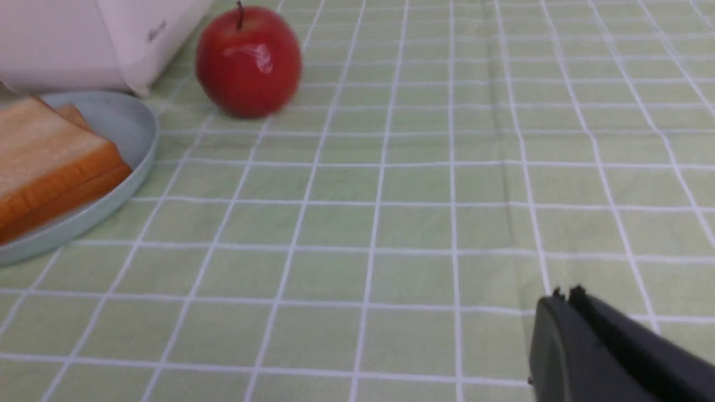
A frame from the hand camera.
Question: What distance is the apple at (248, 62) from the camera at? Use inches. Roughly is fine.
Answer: 14 in.

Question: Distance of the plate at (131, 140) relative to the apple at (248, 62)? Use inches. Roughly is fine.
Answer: 4 in.

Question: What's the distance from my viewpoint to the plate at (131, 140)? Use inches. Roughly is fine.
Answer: 15 in.

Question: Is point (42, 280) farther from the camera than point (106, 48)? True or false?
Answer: False.

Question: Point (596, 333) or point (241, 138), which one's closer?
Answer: Point (596, 333).

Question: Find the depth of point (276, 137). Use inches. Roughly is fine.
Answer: 15 in.

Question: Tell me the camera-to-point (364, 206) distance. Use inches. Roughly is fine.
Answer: 13 in.

